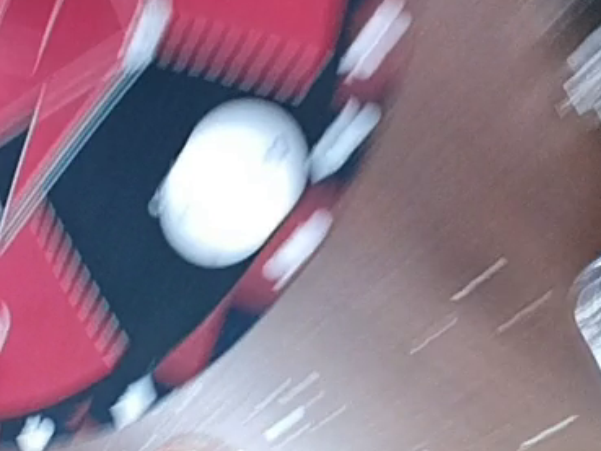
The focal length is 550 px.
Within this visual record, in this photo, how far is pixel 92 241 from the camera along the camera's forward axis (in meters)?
0.218

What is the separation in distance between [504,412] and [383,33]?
0.151 meters

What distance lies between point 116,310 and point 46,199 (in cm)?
5.8

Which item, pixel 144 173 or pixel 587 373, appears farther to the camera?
pixel 144 173

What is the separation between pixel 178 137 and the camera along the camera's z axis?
8.36 inches

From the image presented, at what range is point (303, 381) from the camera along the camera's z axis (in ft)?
0.674

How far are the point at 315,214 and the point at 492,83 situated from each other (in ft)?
0.273

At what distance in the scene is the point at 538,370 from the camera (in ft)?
0.626

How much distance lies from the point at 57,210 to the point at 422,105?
15.6 centimetres

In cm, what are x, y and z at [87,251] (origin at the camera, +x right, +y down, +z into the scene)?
(-8.9, 1.2, 21.9)

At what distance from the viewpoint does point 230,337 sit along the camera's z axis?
0.208 m

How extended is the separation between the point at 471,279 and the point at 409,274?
2.3 cm

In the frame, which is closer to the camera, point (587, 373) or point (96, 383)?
point (587, 373)

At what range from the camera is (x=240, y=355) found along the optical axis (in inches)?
8.25

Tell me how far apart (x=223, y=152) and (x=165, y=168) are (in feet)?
0.082

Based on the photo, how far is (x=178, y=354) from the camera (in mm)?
211

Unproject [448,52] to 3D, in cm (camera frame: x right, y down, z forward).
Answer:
(5.7, -6.5, 19.8)

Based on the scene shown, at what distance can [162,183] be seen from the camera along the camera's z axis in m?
0.213

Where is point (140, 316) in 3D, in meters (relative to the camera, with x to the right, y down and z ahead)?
(-0.064, 0.037, 0.214)

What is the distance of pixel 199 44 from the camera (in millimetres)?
212

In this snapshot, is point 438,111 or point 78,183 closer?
point 438,111
